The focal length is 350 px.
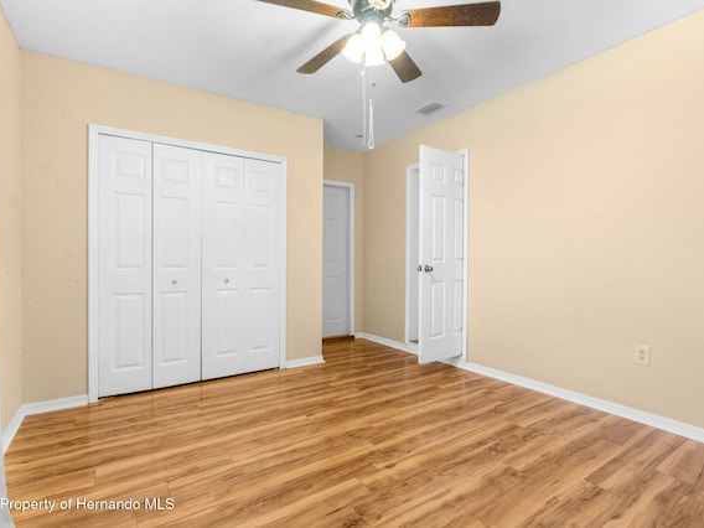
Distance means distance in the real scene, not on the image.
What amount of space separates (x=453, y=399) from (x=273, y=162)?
269 centimetres

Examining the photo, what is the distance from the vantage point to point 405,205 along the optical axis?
14.3ft

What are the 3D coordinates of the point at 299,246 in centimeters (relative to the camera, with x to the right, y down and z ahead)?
(-55, -19, 365)

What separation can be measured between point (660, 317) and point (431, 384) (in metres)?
1.67

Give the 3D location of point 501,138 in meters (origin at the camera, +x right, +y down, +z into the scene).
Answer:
(1.37, -1.15, 3.25)

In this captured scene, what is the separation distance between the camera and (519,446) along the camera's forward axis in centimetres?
207

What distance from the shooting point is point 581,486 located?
1.72m

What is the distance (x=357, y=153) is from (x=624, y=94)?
3.11 metres

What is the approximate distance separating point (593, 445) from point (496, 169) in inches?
90.5

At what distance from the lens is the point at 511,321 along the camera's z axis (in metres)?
3.18

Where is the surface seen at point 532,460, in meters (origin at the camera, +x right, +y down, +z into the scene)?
(0.98, 1.07, 1.93)

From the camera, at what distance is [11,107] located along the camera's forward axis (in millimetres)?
2255

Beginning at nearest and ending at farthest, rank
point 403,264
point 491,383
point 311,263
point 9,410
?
point 9,410, point 491,383, point 311,263, point 403,264

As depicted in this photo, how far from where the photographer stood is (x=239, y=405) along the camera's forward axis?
262cm

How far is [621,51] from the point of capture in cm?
250

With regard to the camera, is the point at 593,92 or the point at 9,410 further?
the point at 593,92

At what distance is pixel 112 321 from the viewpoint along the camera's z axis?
2.75 m

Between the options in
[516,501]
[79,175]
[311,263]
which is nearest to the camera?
[516,501]

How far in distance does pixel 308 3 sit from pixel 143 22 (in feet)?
4.26

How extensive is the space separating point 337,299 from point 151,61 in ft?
11.0

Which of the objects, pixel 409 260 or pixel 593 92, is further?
pixel 409 260

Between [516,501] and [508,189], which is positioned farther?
[508,189]

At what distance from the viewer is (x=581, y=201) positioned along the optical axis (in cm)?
272
